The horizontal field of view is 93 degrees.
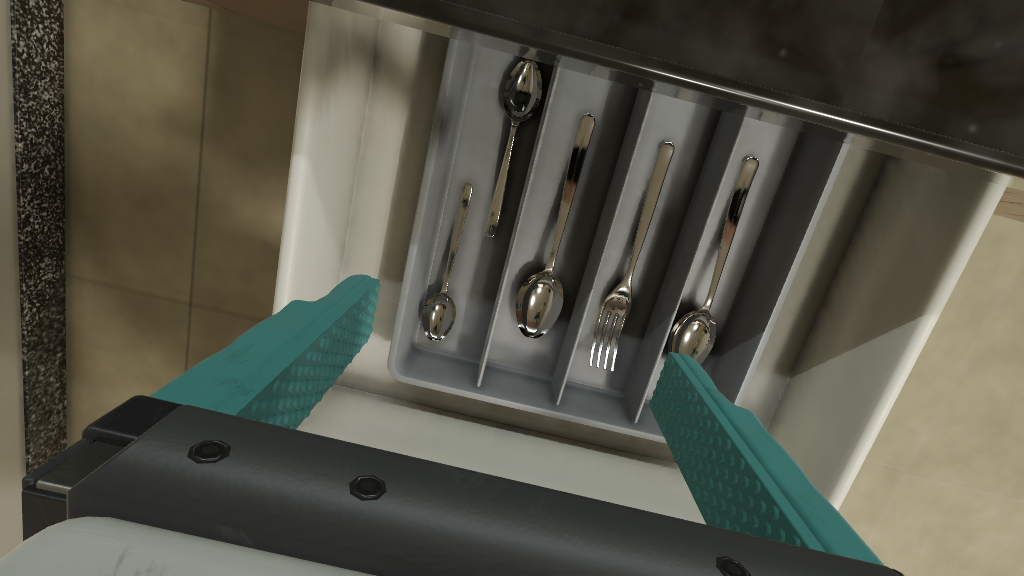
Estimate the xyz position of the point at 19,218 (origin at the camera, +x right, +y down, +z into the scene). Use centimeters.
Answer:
(-100.6, -14.2, 100.2)

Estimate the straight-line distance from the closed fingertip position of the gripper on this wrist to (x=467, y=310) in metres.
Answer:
0.254

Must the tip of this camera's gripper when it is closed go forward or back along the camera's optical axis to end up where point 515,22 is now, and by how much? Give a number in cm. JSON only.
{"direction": "forward", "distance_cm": 2.4}

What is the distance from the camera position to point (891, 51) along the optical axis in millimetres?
209

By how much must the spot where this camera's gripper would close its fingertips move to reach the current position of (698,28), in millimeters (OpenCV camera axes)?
(76, -131, 23)

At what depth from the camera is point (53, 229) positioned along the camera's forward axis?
1.079m

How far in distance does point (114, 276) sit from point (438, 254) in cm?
111.8

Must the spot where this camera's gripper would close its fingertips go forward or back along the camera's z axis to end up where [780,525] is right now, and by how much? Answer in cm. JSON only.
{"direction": "back", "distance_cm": 8.2}

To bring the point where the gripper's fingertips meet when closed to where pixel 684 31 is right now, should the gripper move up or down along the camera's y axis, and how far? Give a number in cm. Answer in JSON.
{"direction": "up", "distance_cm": 13.0}

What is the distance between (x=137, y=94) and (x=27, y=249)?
40.0 cm

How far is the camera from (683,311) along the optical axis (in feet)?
1.413

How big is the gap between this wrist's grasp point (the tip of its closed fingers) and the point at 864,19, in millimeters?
199

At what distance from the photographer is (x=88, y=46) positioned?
1.003 meters

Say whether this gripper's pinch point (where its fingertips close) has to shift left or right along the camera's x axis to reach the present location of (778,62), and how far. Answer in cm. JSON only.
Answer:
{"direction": "right", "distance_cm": 11.2}

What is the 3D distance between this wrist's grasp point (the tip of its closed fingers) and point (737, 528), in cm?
9.2

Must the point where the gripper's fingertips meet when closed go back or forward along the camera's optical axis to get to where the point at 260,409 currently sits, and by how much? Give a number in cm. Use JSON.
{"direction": "back", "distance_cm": 8.5}

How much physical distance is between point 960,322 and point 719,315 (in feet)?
3.598

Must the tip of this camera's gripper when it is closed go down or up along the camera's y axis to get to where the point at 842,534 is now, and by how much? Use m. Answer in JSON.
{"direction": "down", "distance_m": 0.029}

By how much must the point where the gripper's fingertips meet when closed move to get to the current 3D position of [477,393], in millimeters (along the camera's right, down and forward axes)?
(-31, 66, 221)

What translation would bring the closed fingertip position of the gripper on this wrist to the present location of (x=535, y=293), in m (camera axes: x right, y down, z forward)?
(0.018, -0.016, 0.241)
